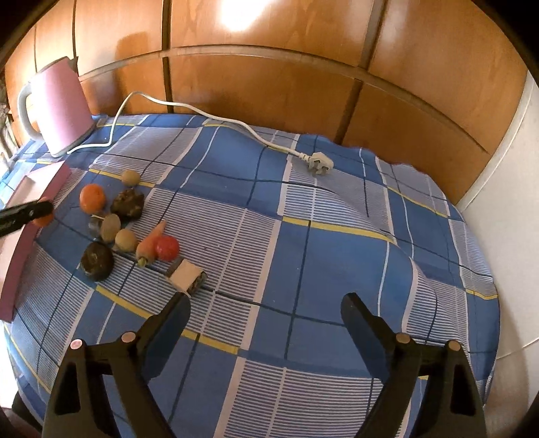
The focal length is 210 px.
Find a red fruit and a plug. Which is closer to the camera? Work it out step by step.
Red fruit: at (167, 247), depth ≈ 18.7 cm
Plug: at (320, 163), depth ≈ 29.1 cm
Compare the depths: 18.7 < 29.1
Answer: red fruit
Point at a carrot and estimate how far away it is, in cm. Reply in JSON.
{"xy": [147, 256], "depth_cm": 18.2}
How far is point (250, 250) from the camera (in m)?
0.218
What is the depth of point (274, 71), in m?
0.293
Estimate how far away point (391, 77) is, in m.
0.235
